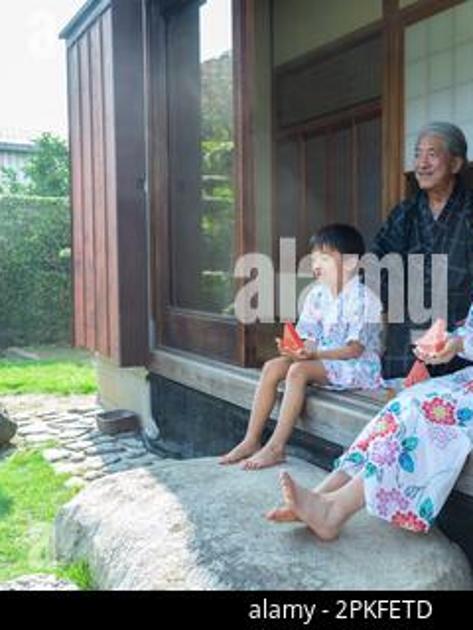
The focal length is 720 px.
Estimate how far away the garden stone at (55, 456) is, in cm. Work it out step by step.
Endpoints: (43, 456), (69, 453)
Actual span ≈ 18.2 cm
Span in the image = √((69 - 43)² + (456 - 453)²) = 26 px
Depth = focal length × actual span / span in the image = 720 × 18.2 / 26 = 504.0 cm
